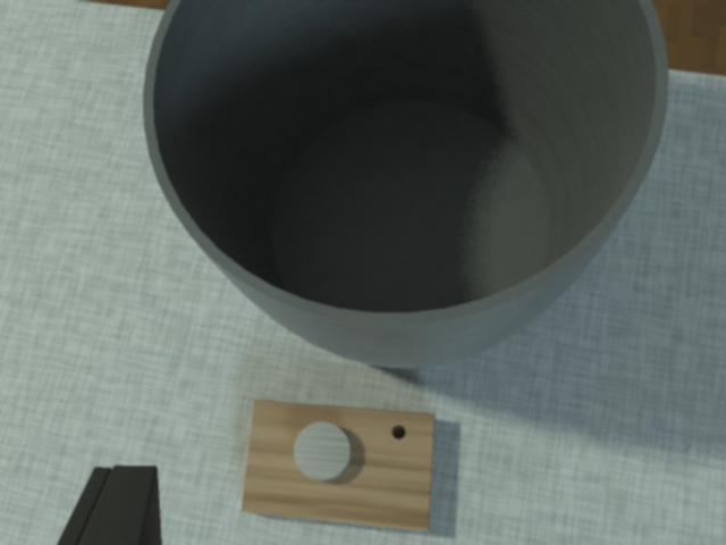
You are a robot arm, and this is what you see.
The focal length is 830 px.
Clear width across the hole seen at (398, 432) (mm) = 5 mm
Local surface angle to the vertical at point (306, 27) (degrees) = 6°
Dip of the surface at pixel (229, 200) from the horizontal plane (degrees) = 82°
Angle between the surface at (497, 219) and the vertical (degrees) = 90°
